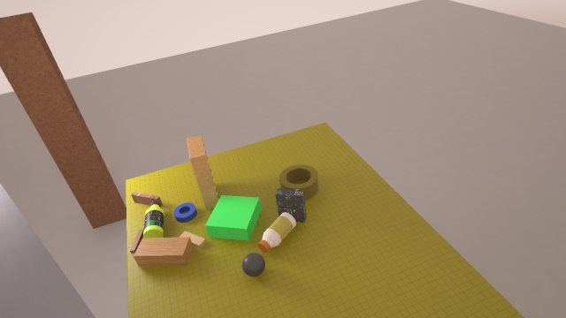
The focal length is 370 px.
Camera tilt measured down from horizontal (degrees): 35°
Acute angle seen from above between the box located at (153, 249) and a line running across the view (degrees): 4°
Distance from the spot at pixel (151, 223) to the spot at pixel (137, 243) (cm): 7 centimeters
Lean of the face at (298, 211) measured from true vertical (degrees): 0°
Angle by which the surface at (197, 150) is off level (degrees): 0°
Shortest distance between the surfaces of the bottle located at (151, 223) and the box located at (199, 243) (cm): 4 centimeters
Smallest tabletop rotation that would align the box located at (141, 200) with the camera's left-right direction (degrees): 20°
